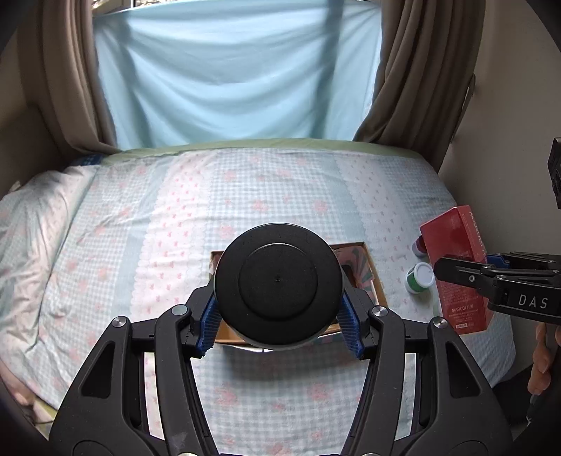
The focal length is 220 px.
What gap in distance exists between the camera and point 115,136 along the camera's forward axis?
33.71 inches

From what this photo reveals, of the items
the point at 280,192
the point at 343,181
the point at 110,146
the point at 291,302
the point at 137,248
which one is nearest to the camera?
the point at 291,302

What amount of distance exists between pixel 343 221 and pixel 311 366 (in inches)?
15.11

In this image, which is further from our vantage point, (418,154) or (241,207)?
(418,154)

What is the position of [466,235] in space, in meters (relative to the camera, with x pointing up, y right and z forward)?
(-0.016, 0.139, 0.118)

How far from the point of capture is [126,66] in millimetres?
625

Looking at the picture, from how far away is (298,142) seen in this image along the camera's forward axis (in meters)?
0.81

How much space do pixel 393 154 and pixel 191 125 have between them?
0.95 meters

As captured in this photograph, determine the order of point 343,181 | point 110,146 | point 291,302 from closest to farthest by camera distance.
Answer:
point 291,302 → point 343,181 → point 110,146

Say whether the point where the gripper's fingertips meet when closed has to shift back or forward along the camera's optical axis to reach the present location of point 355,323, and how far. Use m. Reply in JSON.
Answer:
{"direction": "back", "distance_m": 0.059}

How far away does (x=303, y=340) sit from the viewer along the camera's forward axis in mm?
67

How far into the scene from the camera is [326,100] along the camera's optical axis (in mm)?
918

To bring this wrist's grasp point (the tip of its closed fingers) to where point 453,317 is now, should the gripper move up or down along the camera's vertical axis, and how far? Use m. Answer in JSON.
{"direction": "down", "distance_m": 0.056}

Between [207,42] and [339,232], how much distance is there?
89.5 centimetres

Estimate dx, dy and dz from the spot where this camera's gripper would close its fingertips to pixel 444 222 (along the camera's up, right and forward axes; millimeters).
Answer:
(28, 130, 5)

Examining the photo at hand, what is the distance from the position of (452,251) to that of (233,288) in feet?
0.53

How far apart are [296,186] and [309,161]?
0.454ft

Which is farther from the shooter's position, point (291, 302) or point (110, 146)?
point (110, 146)

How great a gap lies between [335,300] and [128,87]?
3.863ft

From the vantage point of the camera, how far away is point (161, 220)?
1.797ft

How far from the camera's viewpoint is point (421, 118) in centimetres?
76.9

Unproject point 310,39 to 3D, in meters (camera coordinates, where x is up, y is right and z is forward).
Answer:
(0.734, 0.122, 0.680)

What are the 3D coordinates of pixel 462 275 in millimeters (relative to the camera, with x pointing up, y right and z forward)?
(-45, 134, 112)

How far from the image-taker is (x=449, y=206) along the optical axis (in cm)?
65.2

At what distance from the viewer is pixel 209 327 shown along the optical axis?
0.232 feet

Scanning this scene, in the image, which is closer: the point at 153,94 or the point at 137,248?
the point at 137,248

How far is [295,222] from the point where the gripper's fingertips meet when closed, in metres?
0.44
